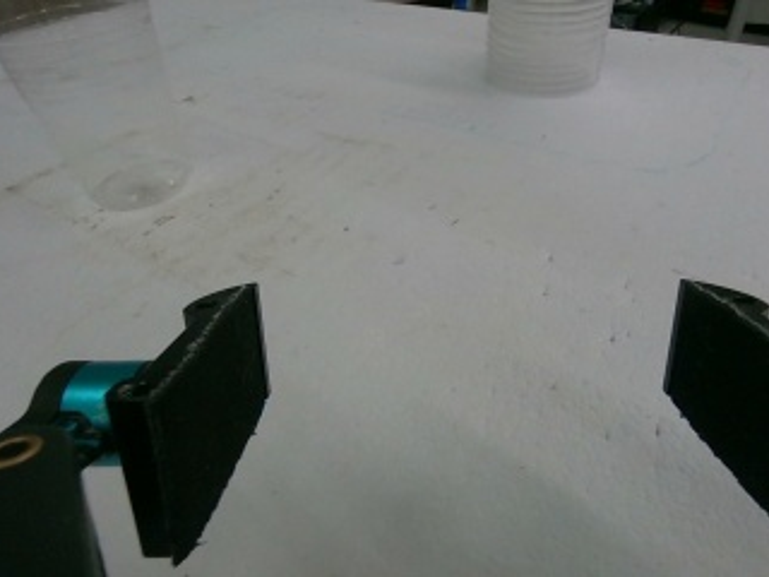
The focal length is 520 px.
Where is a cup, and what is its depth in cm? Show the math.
Pixel: (75, 46)
Edge pixels: (36, 117), (154, 39)
Size in the image = √((154 - 36)² + (117 - 39)²) = 141 px
True size ≈ 5.8 cm
Depth = focal length × true size / size in the image = 520 × 5.8 / 141 = 21.4 cm
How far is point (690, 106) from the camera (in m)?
0.28
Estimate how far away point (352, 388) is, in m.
0.15
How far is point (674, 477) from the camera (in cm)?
12.7
